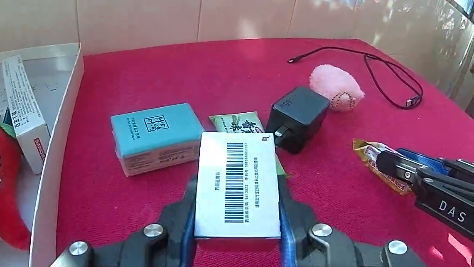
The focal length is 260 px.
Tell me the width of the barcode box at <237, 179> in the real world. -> 3.3 centimeters, roughly.
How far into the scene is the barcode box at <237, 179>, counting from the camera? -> Estimated at 10.2 centimeters.
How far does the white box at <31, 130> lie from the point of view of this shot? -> Close to 14.8 centimeters.
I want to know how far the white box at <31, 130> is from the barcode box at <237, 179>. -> About 16.3 centimeters, straight-line.
